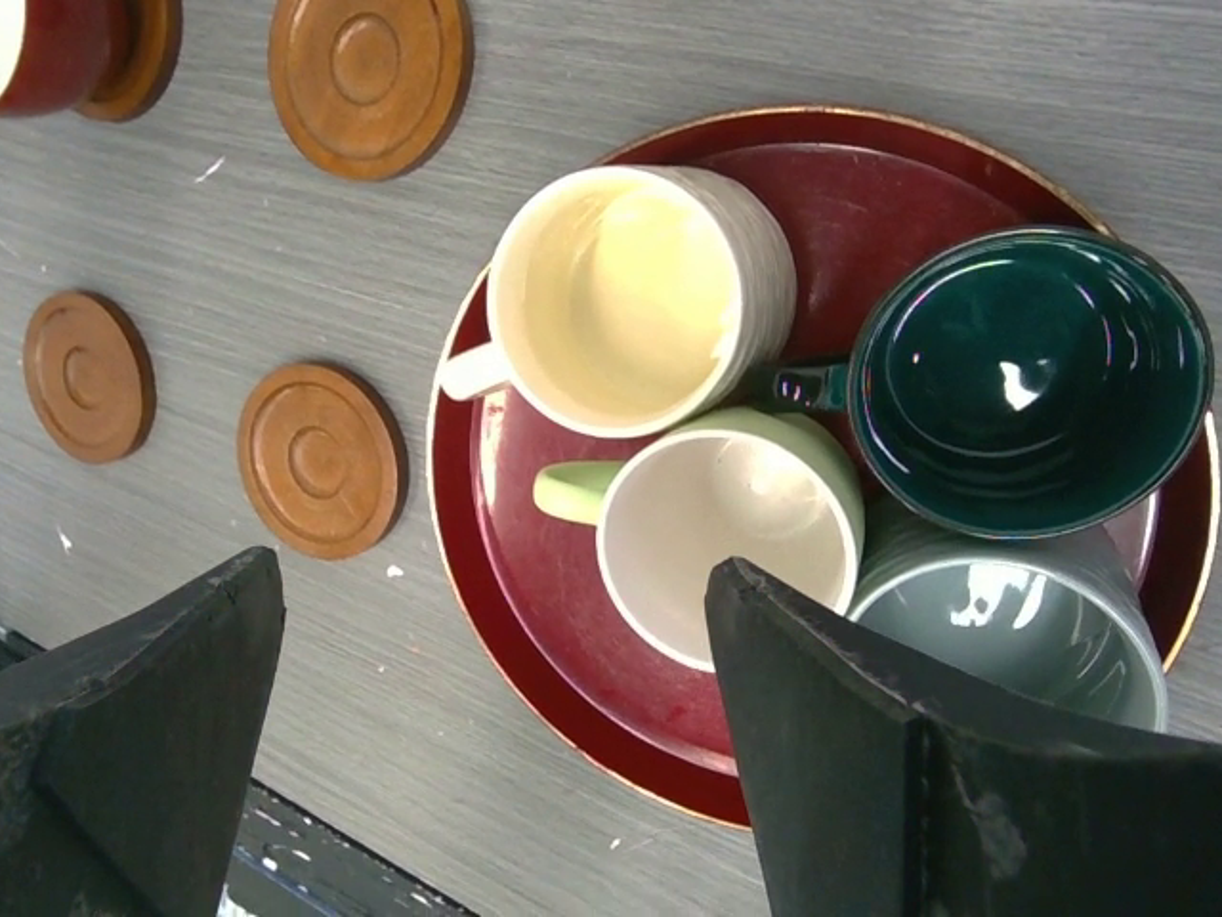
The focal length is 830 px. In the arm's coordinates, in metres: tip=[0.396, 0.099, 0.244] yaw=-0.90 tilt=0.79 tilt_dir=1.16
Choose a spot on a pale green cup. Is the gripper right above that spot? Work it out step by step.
Pale green cup: pixel (741, 488)
Going straight down, the gripper lands at: (671, 451)
Gap right in the picture ≈ 0.018 m
Gap up in the picture ≈ -0.017 m
Picture right, in the arm's axes = (cos(yaw), sin(yaw)) = (cos(-0.90), sin(-0.90)) = (0.622, -0.783)
Picture up, in the arm's axes = (-sin(yaw), cos(yaw)) = (0.783, 0.622)
Move = gap right × picture right + gap up × picture up = 0.018 × (0.622, -0.783) + (-0.017) × (0.783, 0.622) = (-0.002, -0.025) m
Goal = tip + move = (0.396, 0.099) + (-0.002, -0.025) = (0.394, 0.074) m
Distance to move = √((-0.002)² + (-0.025)²) = 0.025 m
Lined up (within 0.02 m)? 0.025 ≥ 0.02, so no
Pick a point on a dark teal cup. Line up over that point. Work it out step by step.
Dark teal cup: pixel (1022, 383)
Going straight down, the gripper lands at: (671, 451)
Gap right in the picture ≈ 0.107 m
Gap up in the picture ≈ 0.019 m
Picture right, in the arm's axes = (cos(yaw), sin(yaw)) = (cos(-0.90), sin(-0.90)) = (0.622, -0.783)
Picture up, in the arm's axes = (-sin(yaw), cos(yaw)) = (0.783, 0.622)
Move = gap right × picture right + gap up × picture up = 0.107 × (0.622, -0.783) + 0.019 × (0.783, 0.622) = (0.081, -0.072) m
Goal = tip + move = (0.396, 0.099) + (0.081, -0.072) = (0.477, 0.027) m
Distance to move = √(0.081² + (-0.072)²) = 0.108 m
Lined up to begin with (within 0.02 m)? 0.108 ≥ 0.02, so no
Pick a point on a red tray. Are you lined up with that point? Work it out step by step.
Red tray: pixel (881, 186)
Going straight down, the gripper lands at: (671, 451)
Gap right in the picture ≈ 0.054 m
Gap up in the picture ≈ 0.091 m
Picture right, in the arm's axes = (cos(yaw), sin(yaw)) = (cos(-0.90), sin(-0.90)) = (0.622, -0.783)
Picture up, in the arm's axes = (-sin(yaw), cos(yaw)) = (0.783, 0.622)
Move = gap right × picture right + gap up × picture up = 0.054 × (0.622, -0.783) + 0.091 × (0.783, 0.622) = (0.105, 0.014) m
Goal = tip + move = (0.396, 0.099) + (0.105, 0.014) = (0.501, 0.113) m
Distance to move = √(0.105² + 0.014²) = 0.106 m
Lined up (within 0.02 m)? 0.106 ≥ 0.02, so no
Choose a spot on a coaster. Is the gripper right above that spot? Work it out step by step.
Coaster: pixel (369, 58)
Going straight down, the gripper lands at: (671, 451)
Gap right in the picture ≈ -0.171 m
Gap up in the picture ≈ 0.160 m
Picture right, in the arm's axes = (cos(yaw), sin(yaw)) = (cos(-0.90), sin(-0.90)) = (0.622, -0.783)
Picture up, in the arm's axes = (-sin(yaw), cos(yaw)) = (0.783, 0.622)
Move = gap right × picture right + gap up × picture up = -0.171 × (0.622, -0.783) + 0.160 × (0.783, 0.622) = (0.019, 0.233) m
Goal = tip + move = (0.396, 0.099) + (0.019, 0.233) = (0.415, 0.332) m
Distance to move = √(0.019² + 0.233²) = 0.234 m
Lined up (within 0.02 m)? 0.234 ≥ 0.02, so no
